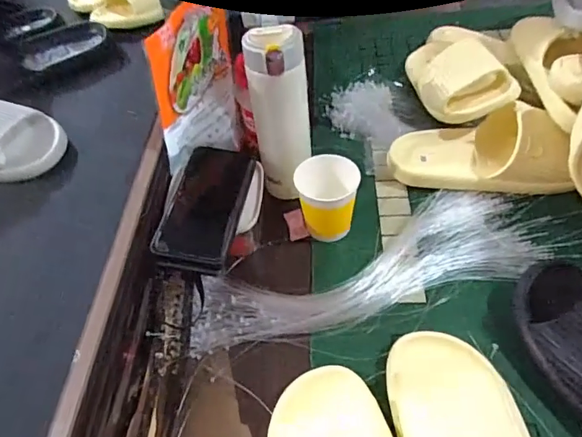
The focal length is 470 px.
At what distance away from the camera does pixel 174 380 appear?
1.521ft

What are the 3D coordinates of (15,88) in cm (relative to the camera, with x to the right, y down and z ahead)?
(-37.5, -17.6, 64.0)

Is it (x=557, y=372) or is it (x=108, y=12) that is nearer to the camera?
(x=557, y=372)

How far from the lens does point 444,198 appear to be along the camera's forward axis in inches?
22.62

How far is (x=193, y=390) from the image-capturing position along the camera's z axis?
45.6 cm

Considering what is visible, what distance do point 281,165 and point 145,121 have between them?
174 mm

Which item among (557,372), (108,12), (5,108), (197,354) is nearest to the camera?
(557,372)

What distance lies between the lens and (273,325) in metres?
0.484

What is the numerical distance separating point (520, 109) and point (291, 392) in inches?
16.51

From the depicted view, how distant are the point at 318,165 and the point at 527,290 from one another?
0.246 meters

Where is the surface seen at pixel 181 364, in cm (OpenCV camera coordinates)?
(-11.0, 14.6, 47.0)

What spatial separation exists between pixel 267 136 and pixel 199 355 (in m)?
0.251

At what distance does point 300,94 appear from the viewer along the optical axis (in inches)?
20.36

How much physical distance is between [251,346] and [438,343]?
182 millimetres

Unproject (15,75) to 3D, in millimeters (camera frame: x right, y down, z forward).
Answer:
(-377, -196, 642)

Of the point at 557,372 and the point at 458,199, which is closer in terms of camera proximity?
the point at 557,372

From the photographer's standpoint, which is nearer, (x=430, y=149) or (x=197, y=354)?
(x=197, y=354)

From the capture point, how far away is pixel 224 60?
1.997 ft

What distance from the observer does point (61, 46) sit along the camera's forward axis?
0.683 meters

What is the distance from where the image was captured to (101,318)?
0.406 meters

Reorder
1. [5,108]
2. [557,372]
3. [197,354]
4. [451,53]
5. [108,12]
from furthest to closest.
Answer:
1. [108,12]
2. [451,53]
3. [5,108]
4. [197,354]
5. [557,372]

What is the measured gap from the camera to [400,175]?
1.954 ft

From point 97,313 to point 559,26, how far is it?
0.631 m
